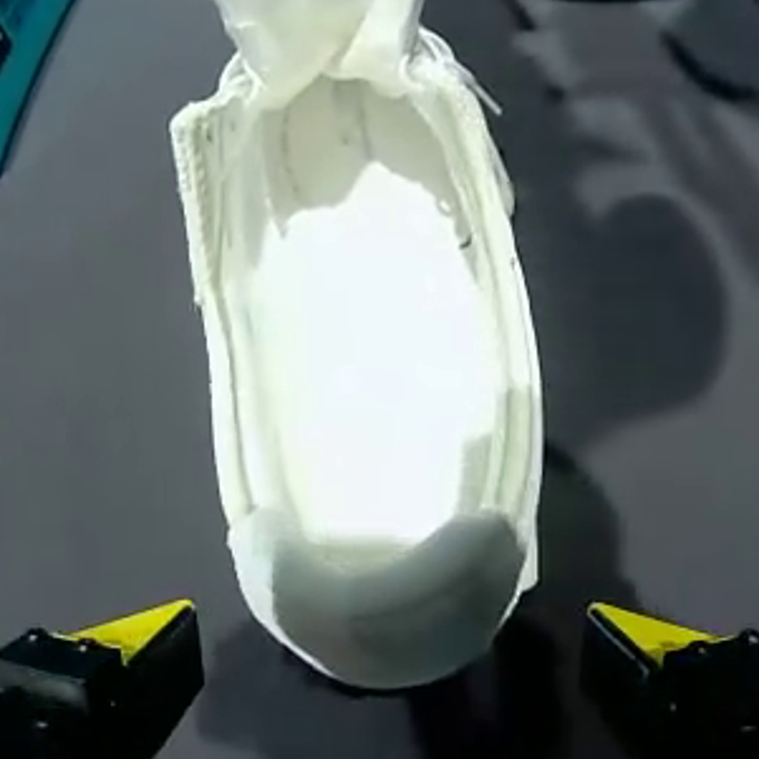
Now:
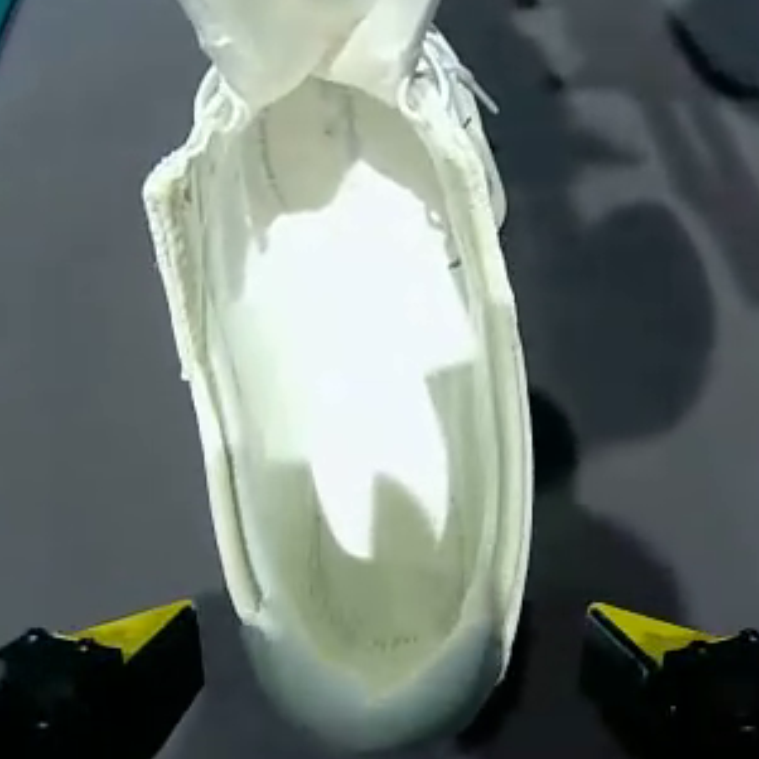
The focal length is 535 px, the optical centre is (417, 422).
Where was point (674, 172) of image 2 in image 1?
[676, 167]
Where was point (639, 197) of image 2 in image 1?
[643, 190]
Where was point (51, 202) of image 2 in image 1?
[84, 220]
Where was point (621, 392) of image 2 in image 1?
[636, 374]
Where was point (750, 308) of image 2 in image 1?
out of view
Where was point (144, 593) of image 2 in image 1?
[148, 595]
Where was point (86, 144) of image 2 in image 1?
[118, 168]
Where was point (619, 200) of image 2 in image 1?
[623, 193]
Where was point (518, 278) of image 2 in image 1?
[527, 270]
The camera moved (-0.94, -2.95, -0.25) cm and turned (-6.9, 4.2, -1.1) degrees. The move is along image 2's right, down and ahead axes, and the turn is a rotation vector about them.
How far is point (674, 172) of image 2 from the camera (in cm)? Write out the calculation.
Same point in image 1: (676, 167)
Lens distortion: too large to triangulate
Depth ~ 21.7 cm
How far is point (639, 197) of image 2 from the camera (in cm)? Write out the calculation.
Same point in image 1: (643, 190)
Lens distortion: too large to triangulate
Depth ~ 21.5 cm
